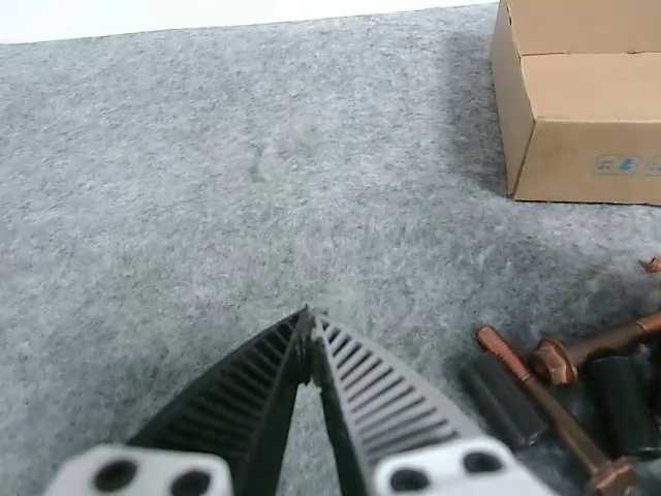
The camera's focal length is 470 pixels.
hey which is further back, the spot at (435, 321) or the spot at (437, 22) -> the spot at (437, 22)
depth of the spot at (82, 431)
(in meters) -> 0.198 metres
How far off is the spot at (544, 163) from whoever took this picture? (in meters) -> 0.226 metres
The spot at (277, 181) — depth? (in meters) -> 0.280 metres
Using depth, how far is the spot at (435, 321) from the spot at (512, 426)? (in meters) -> 0.055 metres
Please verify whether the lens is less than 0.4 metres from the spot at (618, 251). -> yep
